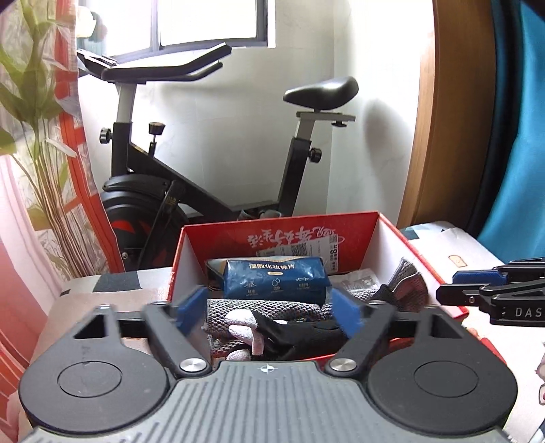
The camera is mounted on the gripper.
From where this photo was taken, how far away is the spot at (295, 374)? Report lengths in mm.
53
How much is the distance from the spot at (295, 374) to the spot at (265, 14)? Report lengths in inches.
50.3
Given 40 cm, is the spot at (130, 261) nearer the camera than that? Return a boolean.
false
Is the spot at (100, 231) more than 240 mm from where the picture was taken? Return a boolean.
true
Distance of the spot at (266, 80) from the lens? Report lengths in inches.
36.2
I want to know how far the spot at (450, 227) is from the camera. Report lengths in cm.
57.8
